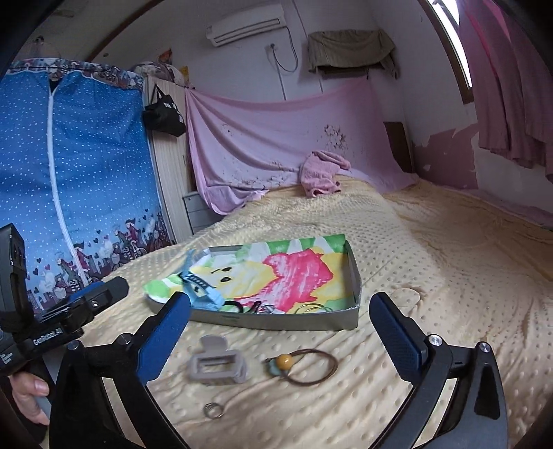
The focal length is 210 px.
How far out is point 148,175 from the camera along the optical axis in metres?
1.134

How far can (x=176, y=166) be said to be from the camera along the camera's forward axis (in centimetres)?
149.6

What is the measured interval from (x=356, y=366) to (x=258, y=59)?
7.347ft

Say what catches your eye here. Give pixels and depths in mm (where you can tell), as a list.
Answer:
- yellow bead [284, 362]: 190 mm
- pink towel [321, 173]: 1255 mm
- blue dotted wardrobe cover [79, 173]
- small silver ring [213, 410]

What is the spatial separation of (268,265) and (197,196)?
1.289 metres

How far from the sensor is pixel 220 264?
1.607 feet

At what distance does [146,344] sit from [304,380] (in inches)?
6.82

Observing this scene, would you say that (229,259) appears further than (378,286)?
Yes

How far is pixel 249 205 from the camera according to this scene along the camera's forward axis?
4.059ft

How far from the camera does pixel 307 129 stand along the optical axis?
160.4 centimetres

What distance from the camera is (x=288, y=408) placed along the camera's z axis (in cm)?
14.5

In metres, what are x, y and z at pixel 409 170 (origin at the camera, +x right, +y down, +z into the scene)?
(1.107, -0.530, 1.489)

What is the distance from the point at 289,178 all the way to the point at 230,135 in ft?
2.231

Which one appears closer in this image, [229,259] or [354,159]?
[229,259]

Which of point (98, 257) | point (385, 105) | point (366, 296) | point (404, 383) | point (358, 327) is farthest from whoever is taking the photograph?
point (385, 105)

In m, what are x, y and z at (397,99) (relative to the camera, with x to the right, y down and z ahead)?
(1.048, -1.168, 1.377)

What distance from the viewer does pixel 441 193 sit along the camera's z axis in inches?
35.45

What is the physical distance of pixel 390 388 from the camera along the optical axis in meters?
0.141
